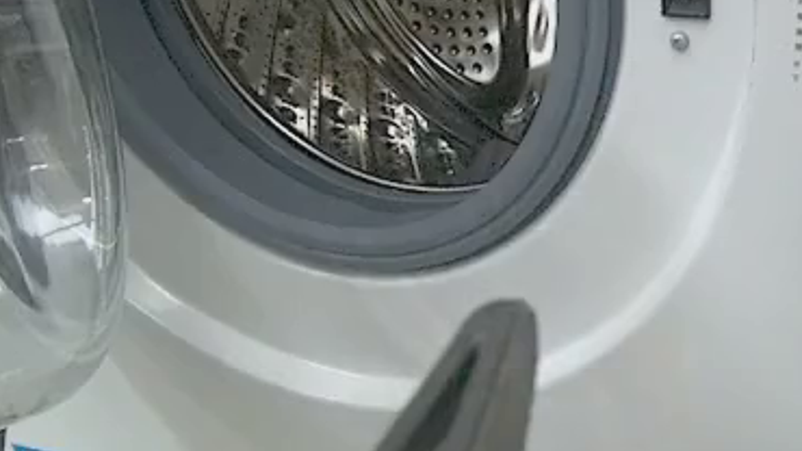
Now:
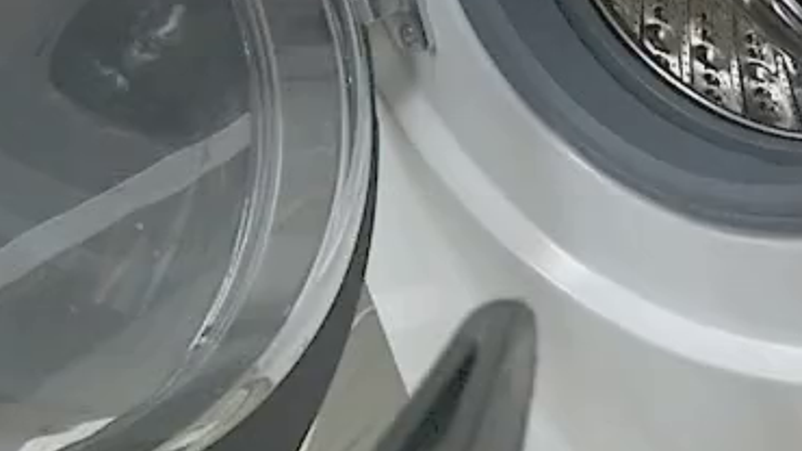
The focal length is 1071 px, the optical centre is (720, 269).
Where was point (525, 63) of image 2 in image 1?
[129, 105]
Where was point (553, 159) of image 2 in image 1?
[158, 197]
